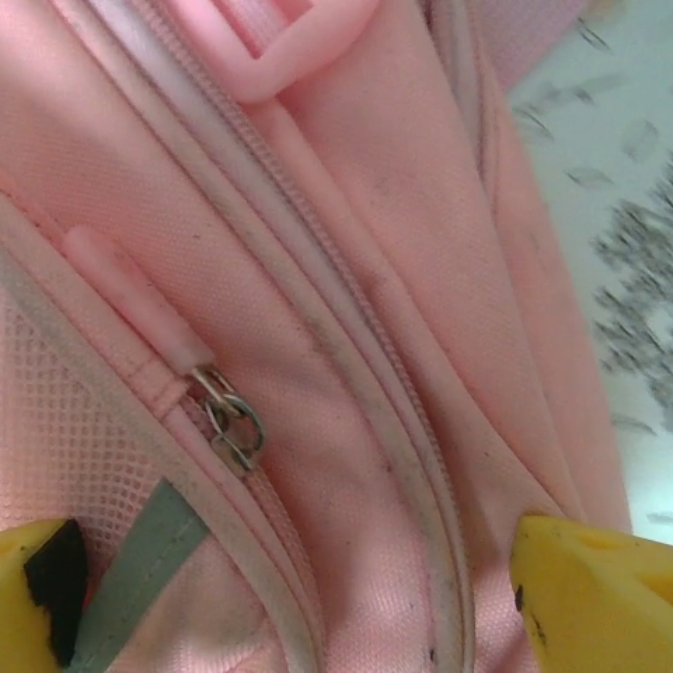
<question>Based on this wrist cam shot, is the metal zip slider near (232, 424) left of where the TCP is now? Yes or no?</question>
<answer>Yes.</answer>
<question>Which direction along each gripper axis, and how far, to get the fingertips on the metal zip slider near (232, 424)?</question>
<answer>Left: 0.4 inches / up: 0.8 inches / forward: 0.2 inches.</answer>
